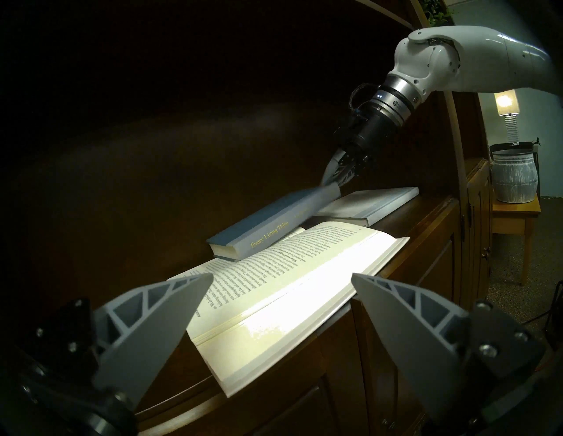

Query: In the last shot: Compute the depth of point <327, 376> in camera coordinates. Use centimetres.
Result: approximately 21.8cm
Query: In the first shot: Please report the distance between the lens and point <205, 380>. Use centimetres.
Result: approximately 16.5cm
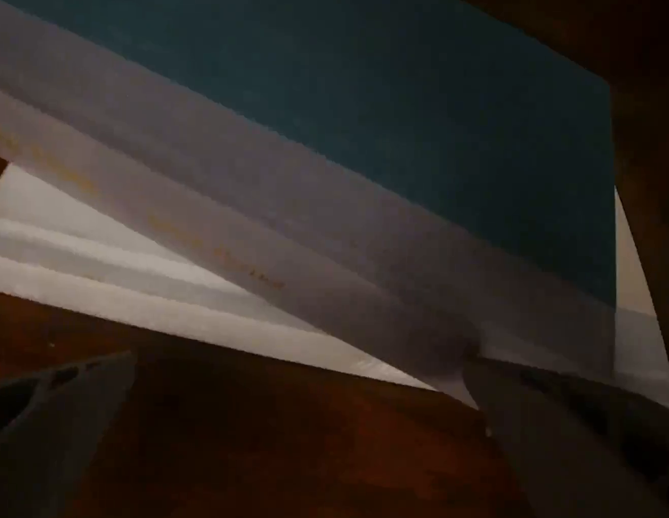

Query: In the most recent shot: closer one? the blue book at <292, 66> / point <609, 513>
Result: point <609, 513>
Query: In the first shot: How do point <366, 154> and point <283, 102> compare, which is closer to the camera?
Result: point <366, 154>
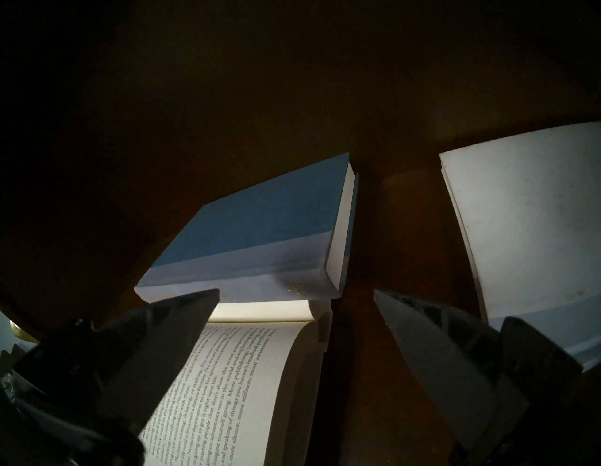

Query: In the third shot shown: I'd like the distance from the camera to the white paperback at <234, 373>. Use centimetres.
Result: approximately 13.0cm
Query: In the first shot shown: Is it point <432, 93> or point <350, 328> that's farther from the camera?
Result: point <432, 93>
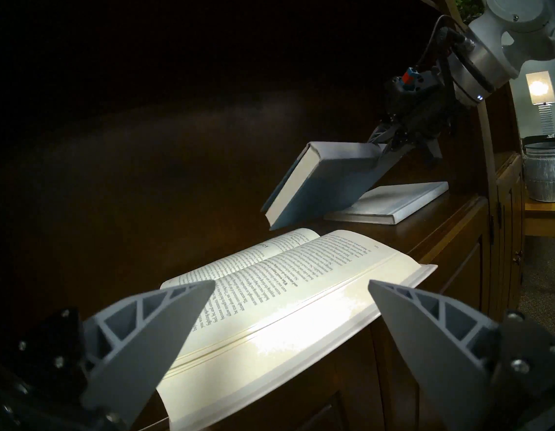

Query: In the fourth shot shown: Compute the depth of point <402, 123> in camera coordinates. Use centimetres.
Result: approximately 30.2cm
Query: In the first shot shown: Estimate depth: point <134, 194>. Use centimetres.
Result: approximately 36.5cm
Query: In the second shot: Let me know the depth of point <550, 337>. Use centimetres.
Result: approximately 12.3cm
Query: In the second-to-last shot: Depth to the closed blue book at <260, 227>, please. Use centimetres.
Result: approximately 20.5cm
